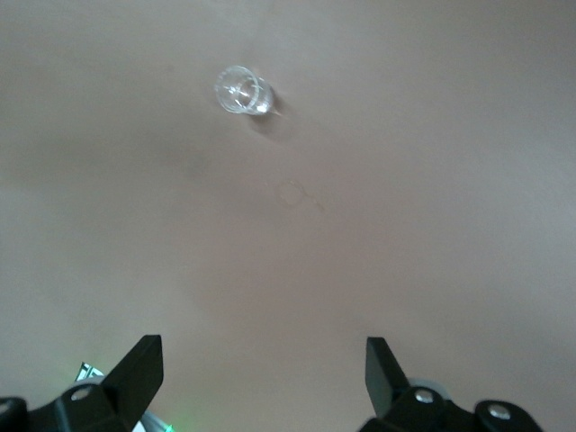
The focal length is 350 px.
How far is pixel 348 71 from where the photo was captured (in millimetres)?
396

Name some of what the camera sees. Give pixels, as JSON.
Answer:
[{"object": "glass", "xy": [241, 90]}]

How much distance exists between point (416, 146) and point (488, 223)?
0.120m

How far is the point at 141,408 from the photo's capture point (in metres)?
0.129

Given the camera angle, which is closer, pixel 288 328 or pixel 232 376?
pixel 288 328

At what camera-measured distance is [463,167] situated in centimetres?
38.7

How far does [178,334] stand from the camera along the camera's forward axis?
530 millimetres

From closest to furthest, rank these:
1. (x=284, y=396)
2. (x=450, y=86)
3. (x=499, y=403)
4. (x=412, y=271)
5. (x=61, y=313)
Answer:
(x=499, y=403) < (x=450, y=86) < (x=412, y=271) < (x=284, y=396) < (x=61, y=313)

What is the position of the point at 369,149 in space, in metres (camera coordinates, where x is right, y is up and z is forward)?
(0.093, 0.080, 0.408)

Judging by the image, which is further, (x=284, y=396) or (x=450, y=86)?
(x=284, y=396)

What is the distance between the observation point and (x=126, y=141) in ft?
1.596

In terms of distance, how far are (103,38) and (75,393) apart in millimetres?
502

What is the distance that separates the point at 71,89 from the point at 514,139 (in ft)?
1.883

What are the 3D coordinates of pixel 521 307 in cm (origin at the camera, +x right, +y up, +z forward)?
(26.9, -10.4, 40.1)

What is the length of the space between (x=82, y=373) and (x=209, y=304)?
0.296 m

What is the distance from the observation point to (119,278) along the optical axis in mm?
536

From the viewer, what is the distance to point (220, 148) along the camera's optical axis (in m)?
0.454

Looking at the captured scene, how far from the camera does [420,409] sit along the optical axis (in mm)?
98
